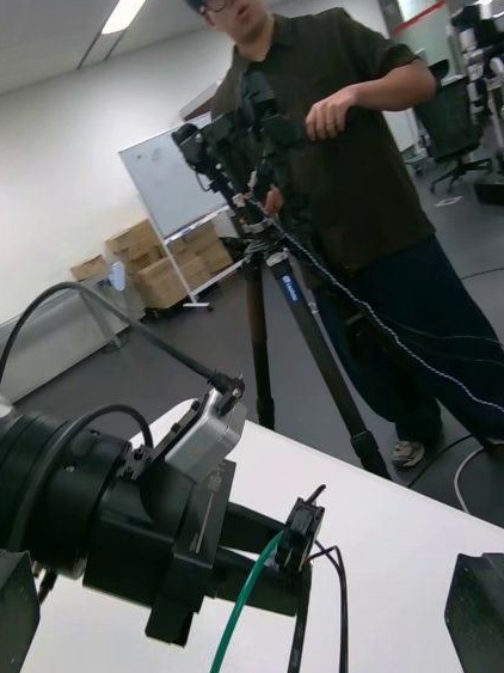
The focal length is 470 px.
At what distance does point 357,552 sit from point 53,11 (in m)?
4.38

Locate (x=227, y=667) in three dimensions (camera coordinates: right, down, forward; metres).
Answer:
(-0.027, 0.370, 0.517)

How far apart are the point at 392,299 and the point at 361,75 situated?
54.8 centimetres

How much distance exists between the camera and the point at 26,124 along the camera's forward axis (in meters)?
4.35

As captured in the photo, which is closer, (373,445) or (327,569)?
(327,569)

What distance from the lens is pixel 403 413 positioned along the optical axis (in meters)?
1.66

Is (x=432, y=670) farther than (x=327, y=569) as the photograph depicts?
No

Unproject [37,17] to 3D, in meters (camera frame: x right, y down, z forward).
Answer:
(-1.618, -2.410, 3.505)

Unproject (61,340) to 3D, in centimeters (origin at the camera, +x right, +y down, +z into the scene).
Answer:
(-188.1, 3.6, 461.2)

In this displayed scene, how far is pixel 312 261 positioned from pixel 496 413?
0.86m

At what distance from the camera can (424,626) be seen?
1.528ft

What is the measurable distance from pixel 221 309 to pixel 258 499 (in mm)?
3802

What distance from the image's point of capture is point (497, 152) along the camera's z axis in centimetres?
378.6

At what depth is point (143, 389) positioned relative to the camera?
11.578ft

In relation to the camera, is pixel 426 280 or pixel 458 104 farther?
pixel 458 104

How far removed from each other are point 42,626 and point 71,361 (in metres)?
4.24

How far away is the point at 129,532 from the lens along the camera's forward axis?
25.3 centimetres

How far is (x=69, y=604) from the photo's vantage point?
0.72 meters

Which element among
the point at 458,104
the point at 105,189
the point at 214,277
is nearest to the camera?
the point at 458,104

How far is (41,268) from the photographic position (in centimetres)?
443.9

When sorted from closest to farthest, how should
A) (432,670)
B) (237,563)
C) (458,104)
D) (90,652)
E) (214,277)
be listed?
(237,563) → (432,670) → (90,652) → (458,104) → (214,277)

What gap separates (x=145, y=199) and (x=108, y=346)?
1.60 metres

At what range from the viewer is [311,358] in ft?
9.37
